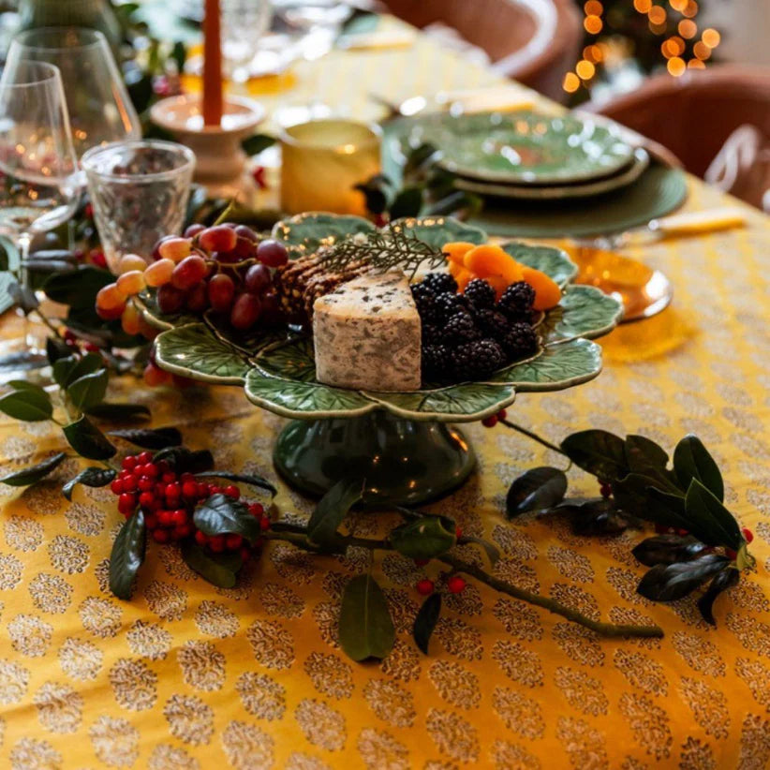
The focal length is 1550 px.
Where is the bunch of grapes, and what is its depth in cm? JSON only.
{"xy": [201, 278], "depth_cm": 102.5}
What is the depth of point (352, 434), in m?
1.042
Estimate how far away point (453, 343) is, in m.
0.993
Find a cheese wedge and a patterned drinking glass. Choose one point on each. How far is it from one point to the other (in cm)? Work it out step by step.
Cheese wedge: pixel (368, 334), depth ≈ 95.4 cm
Patterned drinking glass: pixel (138, 194), depth ≈ 119.5 cm
Difference in the image plane ≈ 21.5 cm
Depth difference = 119.5 − 95.4 = 24.1 cm
Straight-line distance = √(difference in the image plane² + depth difference²) = √(21.5² + 24.1²) = 32.3 cm
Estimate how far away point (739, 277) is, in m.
1.386
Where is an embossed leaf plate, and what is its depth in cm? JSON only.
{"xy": [296, 367], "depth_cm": 100.2}
